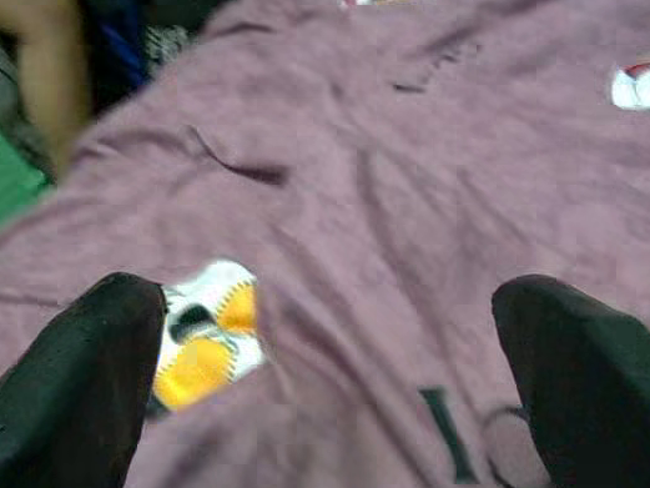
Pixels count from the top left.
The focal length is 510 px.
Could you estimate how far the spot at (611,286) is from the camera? 208 mm
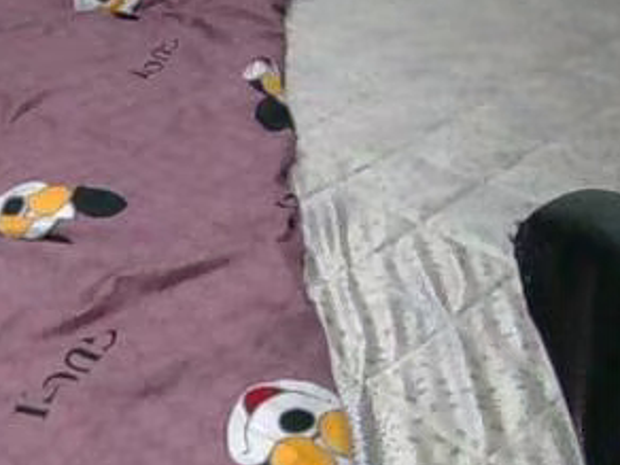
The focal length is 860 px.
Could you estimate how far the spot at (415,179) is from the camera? 847 mm
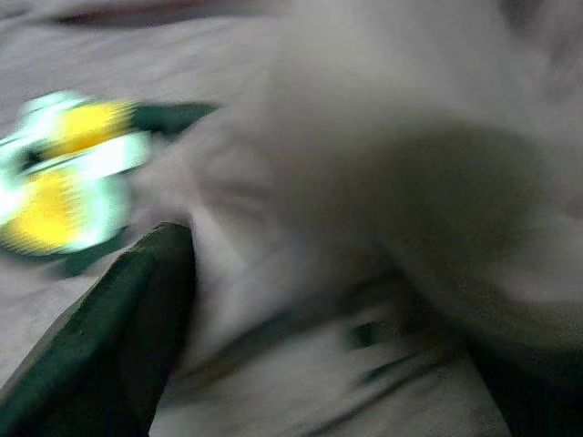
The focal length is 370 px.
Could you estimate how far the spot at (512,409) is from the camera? 73 mm
